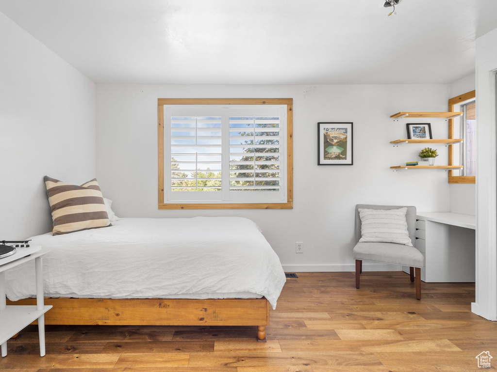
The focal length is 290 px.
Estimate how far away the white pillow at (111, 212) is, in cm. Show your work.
Edge pixels: (104, 197), (115, 221)
Real size ≈ 28.5 cm
Apparent size = √((115 − 104)² + (221 − 197)²) = 26 px
Depth = focal length × real size ÷ apparent size = 290 × 28.5 ÷ 26 = 317.9 cm
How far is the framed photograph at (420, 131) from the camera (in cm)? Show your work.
Edge pixels: (406, 131), (431, 131)
Real size ≈ 31.6 cm
Apparent size = 431 − 406 = 25 px
Depth = focal length × real size ÷ apparent size = 290 × 31.6 ÷ 25 = 366.6 cm
